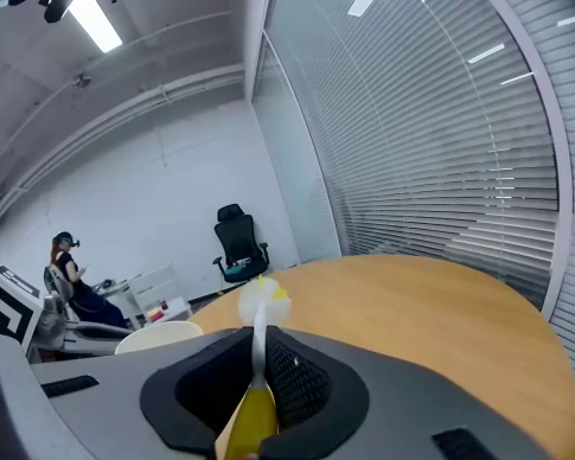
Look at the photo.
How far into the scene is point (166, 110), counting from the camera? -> approx. 1.988 m
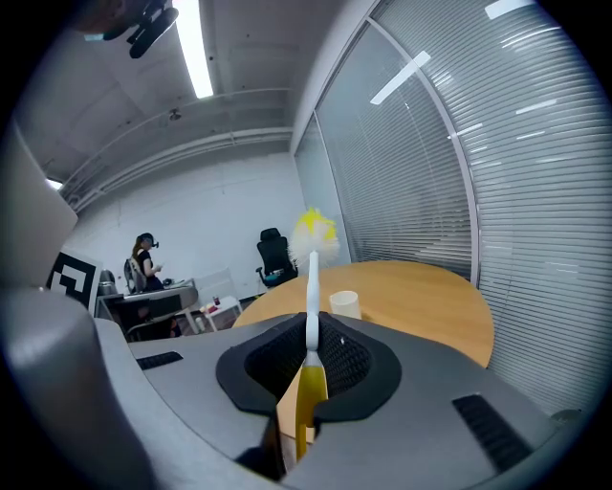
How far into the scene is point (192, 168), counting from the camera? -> approx. 2.089 m
